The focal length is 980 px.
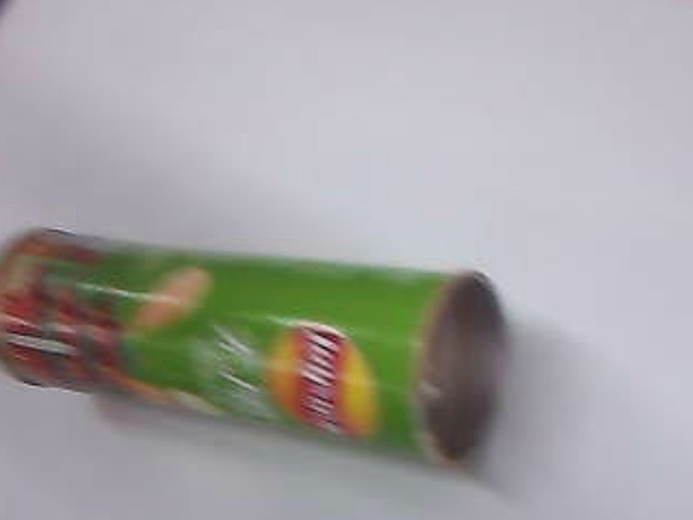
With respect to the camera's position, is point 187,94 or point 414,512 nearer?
point 414,512

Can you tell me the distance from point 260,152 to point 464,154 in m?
0.104

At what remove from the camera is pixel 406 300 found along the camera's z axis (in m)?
0.323

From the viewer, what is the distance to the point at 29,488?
46.1cm

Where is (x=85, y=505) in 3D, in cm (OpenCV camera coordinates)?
(-11.5, 10.9, 44.2)

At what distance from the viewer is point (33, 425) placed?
47.4 centimetres

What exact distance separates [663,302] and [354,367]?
120 millimetres

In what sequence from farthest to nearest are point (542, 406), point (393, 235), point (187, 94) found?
point (187, 94) → point (393, 235) → point (542, 406)

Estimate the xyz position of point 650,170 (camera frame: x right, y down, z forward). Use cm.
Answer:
(11.7, -3.5, 37.3)

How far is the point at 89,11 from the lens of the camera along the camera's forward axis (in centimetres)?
56.2

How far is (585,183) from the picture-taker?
0.384 meters

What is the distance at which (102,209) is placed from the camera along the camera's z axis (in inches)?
19.84

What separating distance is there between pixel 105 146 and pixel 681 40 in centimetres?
28.7

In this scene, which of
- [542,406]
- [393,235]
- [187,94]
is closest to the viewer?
[542,406]

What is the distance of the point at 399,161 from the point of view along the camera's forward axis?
0.430 m

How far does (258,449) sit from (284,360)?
90mm

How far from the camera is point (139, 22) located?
0.540 metres

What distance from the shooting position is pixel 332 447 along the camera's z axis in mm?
395

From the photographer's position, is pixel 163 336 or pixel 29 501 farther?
pixel 29 501

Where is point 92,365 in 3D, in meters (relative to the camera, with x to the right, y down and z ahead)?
(-0.098, 0.041, 0.390)

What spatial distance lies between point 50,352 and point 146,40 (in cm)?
20.1

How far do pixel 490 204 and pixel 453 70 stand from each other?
0.227ft

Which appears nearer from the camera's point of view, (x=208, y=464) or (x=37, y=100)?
(x=208, y=464)
